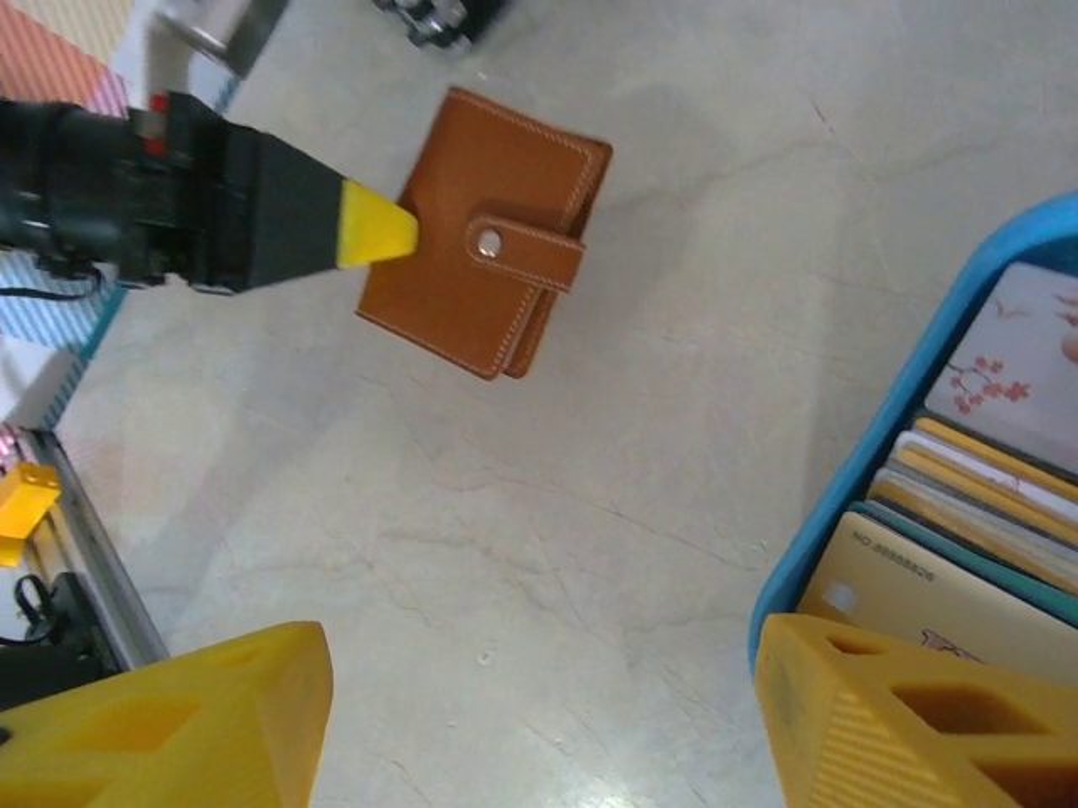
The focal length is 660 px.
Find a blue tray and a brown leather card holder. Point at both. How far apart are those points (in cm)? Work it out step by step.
Blue tray: pixel (1038, 236), depth ~ 19.8 cm
Brown leather card holder: pixel (502, 186), depth ~ 26.8 cm
Gap in the image plane ~ 16.9 cm
Depth gap = 26.8 - 19.8 = 7.0 cm
Total distance = sqrt(gap in the image plane**2 + depth gap**2) = sqrt(16.9**2 + 7.0**2) = 18.3 cm
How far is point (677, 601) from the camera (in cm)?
26.3
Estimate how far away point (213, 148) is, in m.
0.237
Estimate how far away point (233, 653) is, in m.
0.081
